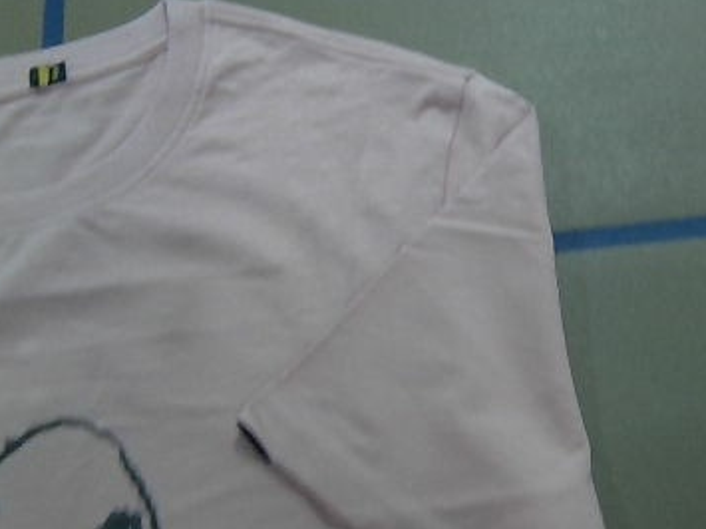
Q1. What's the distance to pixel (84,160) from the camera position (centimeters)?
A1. 42.1 centimeters

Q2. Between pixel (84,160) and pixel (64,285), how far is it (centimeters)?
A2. 6.0 centimeters

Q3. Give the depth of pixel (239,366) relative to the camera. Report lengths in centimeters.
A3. 37.7 centimeters

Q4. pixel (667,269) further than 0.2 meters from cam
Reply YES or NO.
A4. YES

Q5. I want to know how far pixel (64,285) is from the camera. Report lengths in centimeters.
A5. 39.8 centimeters

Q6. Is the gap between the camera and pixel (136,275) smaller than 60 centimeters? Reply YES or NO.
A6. YES

